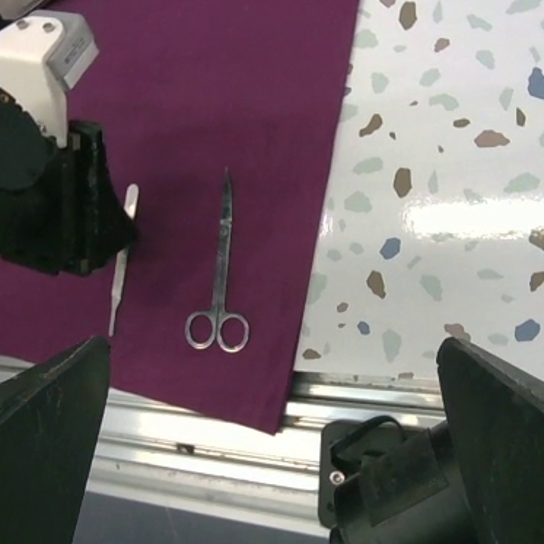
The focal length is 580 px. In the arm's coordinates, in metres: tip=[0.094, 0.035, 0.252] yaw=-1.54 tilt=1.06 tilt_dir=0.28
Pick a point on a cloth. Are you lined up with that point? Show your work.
Cloth: at (223, 22)
Where the gripper would land if lowered vertically: (427, 356)
Offset right in the image: about -0.148 m
Offset up in the image: about 0.263 m
Image right, in the arm's axes = (cos(yaw), sin(yaw)) = (cos(-1.54), sin(-1.54)) = (0.031, -1.000)
Image up, in the arm's axes = (-sin(yaw), cos(yaw)) = (1.000, 0.031)
Move = offset right * image right + offset up * image up = -0.148 * (0.031, -1.000) + 0.263 * (1.000, 0.031) = (0.258, 0.156) m
New position = tip + move = (0.094, 0.035) + (0.258, 0.156) = (0.352, 0.191) m
Distance to move = sqrt(0.258^2 + 0.156^2) = 0.301 m
Lined up (within 0.02 m)? 0.301 >= 0.02, so no
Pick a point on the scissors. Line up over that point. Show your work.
Scissors: at (216, 317)
Where the gripper would land if lowered vertically: (427, 356)
Offset right in the image: about -0.152 m
Offset up in the image: about 0.029 m
Image right, in the arm's axes = (cos(yaw), sin(yaw)) = (cos(-1.54), sin(-1.54)) = (0.031, -1.000)
Image up, in the arm's axes = (-sin(yaw), cos(yaw)) = (1.000, 0.031)
Move = offset right * image right + offset up * image up = -0.152 * (0.031, -1.000) + 0.029 * (1.000, 0.031) = (0.024, 0.153) m
New position = tip + move = (0.094, 0.035) + (0.024, 0.153) = (0.118, 0.188) m
Distance to move = sqrt(0.024^2 + 0.153^2) = 0.155 m
Lined up before moving (within 0.02 m)? 0.155 >= 0.02, so no
